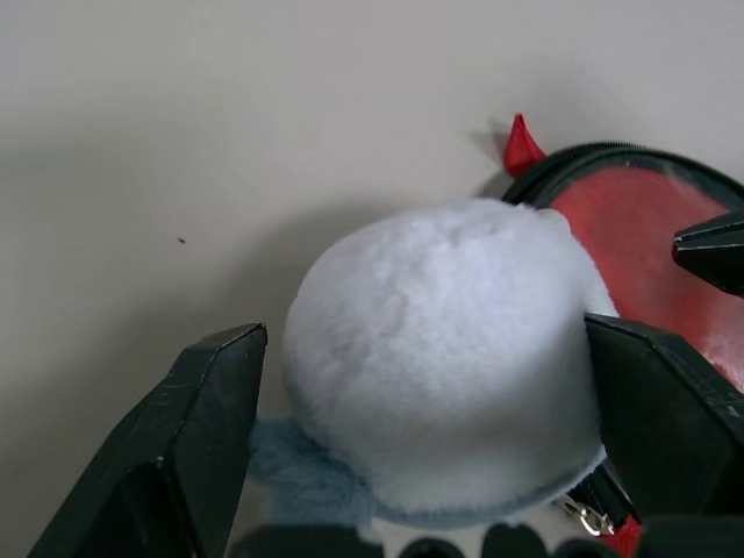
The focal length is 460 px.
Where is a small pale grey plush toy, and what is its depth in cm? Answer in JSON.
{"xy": [437, 366], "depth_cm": 7.7}
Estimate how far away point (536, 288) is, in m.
0.09
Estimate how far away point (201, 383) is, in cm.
6.9
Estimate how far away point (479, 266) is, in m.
0.09
